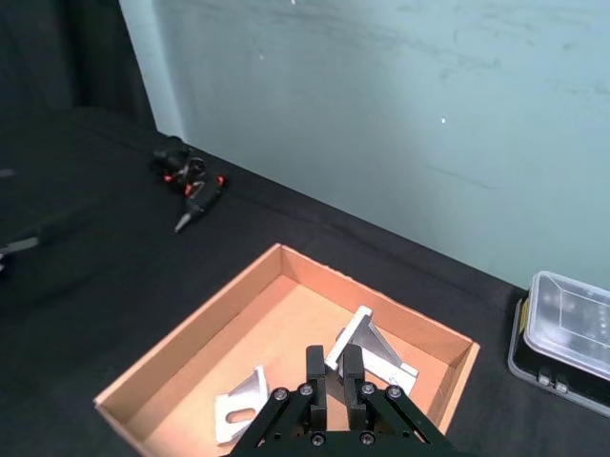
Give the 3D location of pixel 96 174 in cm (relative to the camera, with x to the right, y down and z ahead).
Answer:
(-29.7, -7.8, 53.5)

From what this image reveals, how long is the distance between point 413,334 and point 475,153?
1.336 feet

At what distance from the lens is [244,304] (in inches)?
14.05

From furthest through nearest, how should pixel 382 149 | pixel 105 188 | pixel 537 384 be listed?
pixel 382 149
pixel 105 188
pixel 537 384

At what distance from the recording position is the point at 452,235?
2.386 feet

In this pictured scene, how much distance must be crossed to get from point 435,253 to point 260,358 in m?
0.23

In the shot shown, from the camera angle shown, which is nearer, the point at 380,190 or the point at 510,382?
the point at 510,382

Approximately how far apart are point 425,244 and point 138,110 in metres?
0.76

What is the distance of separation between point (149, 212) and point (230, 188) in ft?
0.36

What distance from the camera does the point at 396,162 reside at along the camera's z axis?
0.72 metres

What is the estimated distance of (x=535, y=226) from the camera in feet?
2.03

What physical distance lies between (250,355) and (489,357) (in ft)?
0.69

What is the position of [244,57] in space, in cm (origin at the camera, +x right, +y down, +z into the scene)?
(-13.0, -37.4, 81.3)

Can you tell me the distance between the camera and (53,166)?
1.802ft

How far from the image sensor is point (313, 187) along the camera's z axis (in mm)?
892

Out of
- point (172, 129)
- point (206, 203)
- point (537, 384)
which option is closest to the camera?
point (537, 384)

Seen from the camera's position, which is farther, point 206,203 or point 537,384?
point 206,203

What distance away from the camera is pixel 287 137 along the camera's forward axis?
0.86 m

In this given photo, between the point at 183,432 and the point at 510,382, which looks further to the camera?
the point at 510,382

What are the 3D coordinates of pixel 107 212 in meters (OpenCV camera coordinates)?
(-0.248, -0.021, 0.470)

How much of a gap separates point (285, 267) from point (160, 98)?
0.84 meters

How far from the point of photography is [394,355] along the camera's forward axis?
0.18m

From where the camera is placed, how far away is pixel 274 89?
808 millimetres
